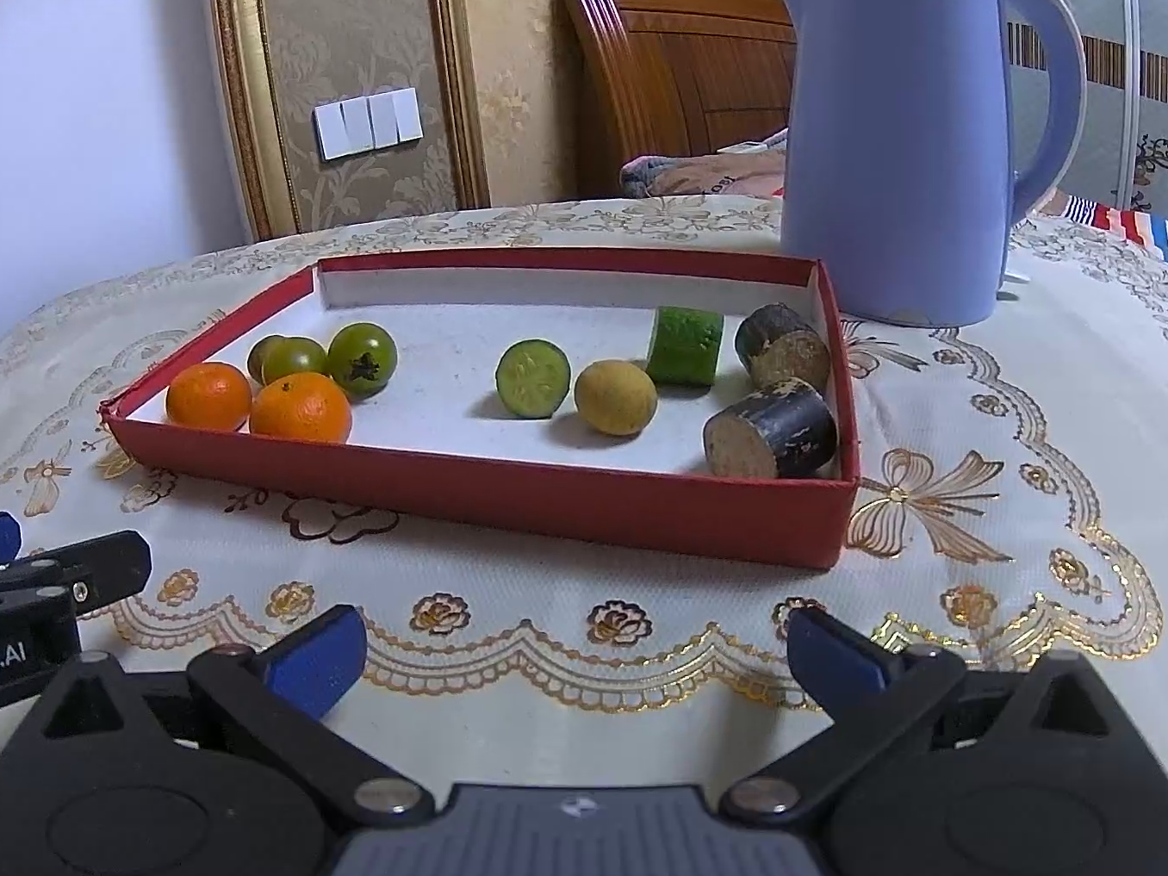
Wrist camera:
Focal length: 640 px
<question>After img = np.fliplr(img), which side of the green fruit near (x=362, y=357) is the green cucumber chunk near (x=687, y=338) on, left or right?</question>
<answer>left</answer>
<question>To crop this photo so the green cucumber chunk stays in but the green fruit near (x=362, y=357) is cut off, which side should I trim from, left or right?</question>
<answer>left</answer>
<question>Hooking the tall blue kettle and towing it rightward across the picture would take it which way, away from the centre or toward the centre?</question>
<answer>away from the centre</answer>
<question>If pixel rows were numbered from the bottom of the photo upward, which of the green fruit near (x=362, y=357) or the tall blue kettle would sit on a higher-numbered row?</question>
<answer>the tall blue kettle</answer>
